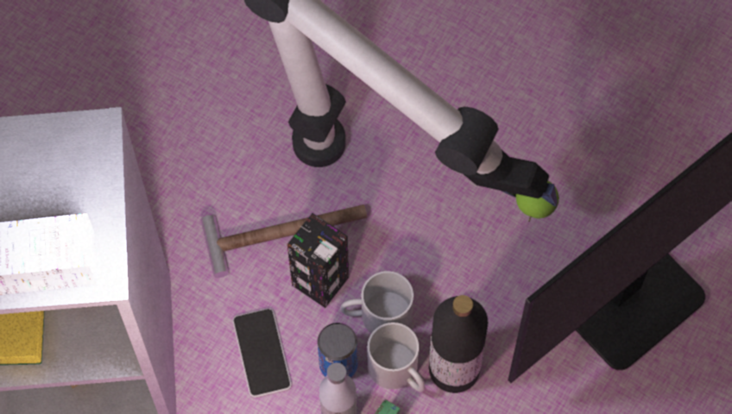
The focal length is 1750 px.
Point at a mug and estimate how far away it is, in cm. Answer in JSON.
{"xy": [383, 301], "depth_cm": 303.5}
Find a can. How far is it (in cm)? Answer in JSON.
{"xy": [337, 348], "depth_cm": 287.7}
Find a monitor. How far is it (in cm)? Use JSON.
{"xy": [627, 275], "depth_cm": 281.9}
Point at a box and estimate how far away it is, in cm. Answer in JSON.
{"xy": [318, 260], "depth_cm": 286.7}
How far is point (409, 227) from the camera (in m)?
3.096
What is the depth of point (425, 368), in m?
2.990
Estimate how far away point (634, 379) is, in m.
2.980
